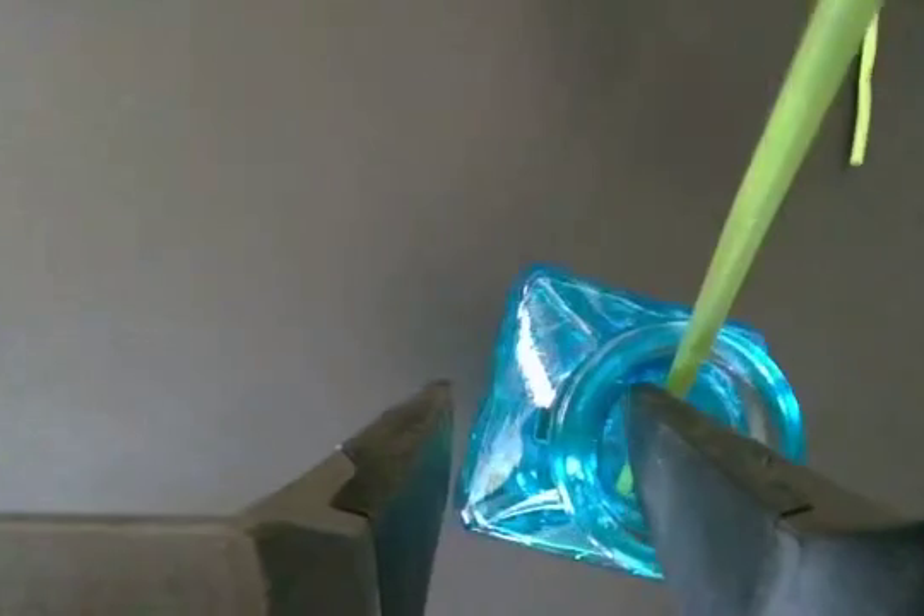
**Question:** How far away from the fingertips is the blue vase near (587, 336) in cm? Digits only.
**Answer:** 2.0

